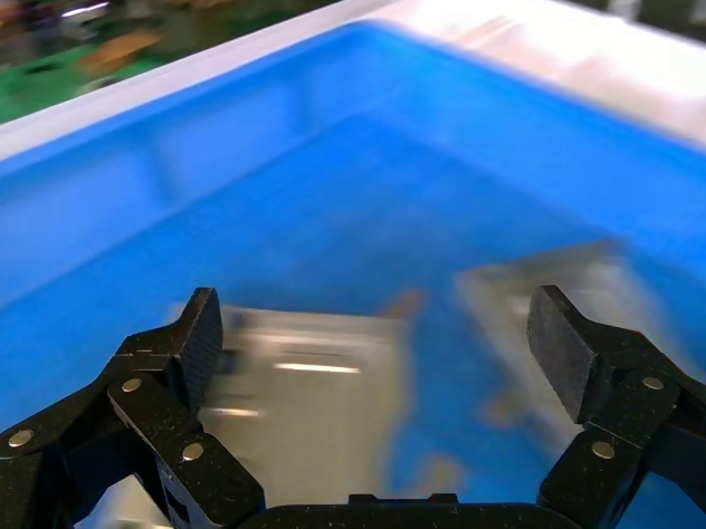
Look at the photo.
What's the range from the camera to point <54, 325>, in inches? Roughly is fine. 10
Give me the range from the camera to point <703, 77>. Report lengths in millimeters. 423
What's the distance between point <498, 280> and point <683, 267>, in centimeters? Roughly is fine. 11
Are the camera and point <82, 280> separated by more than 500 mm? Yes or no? No.
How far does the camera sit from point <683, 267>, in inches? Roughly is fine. 11
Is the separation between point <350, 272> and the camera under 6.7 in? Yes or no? No.
